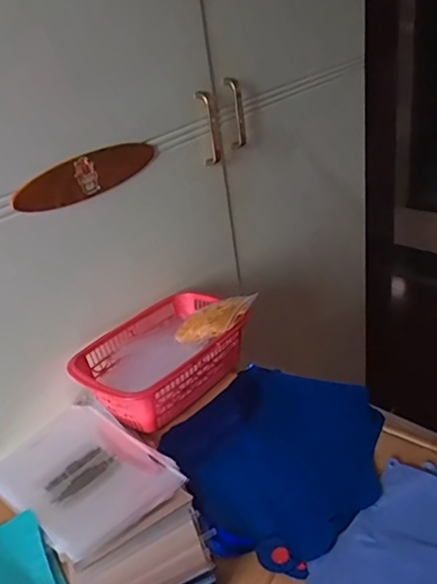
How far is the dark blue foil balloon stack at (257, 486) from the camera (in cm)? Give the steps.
Opposite edges: (158, 446), (375, 446)
Physical span ≈ 23.6 cm
Span in the image = 375 - 158 = 217 px
Focal length ≈ 540 px
Distance from the camera = focal length · physical span / span in the image = 540 · 23.6 / 217 = 58.7 cm
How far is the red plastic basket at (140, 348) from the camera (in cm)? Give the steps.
Opposite edges: (116, 419), (246, 314)
Physical span ≈ 21.3 cm
Span in the image = √((246 - 116)² + (419 - 314)²) = 167 px
Distance from the camera = focal length · physical span / span in the image = 540 · 21.3 / 167 = 68.9 cm
